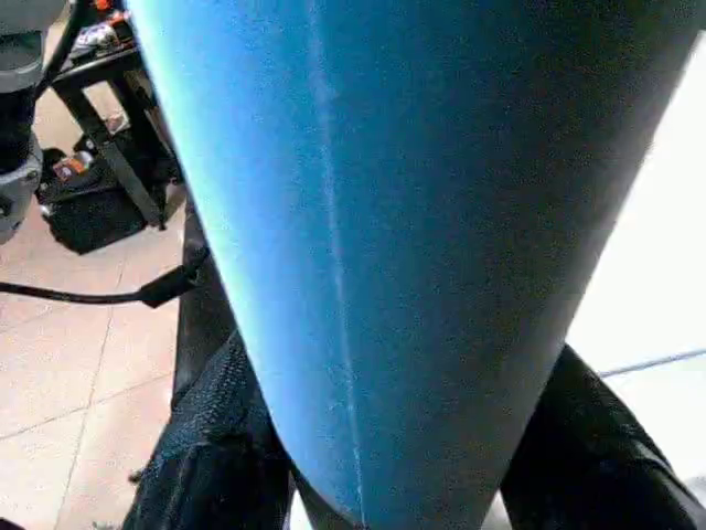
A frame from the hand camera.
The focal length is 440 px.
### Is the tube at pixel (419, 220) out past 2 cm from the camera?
yes

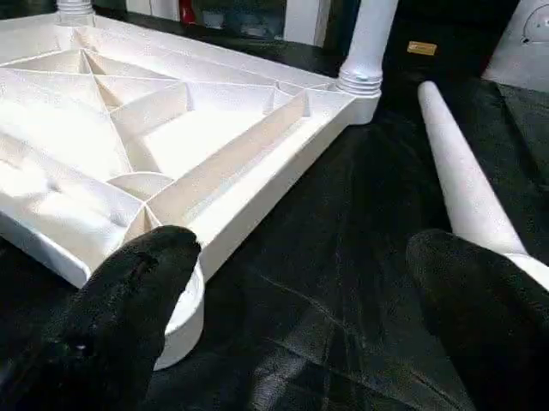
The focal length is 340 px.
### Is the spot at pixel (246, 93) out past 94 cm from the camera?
no

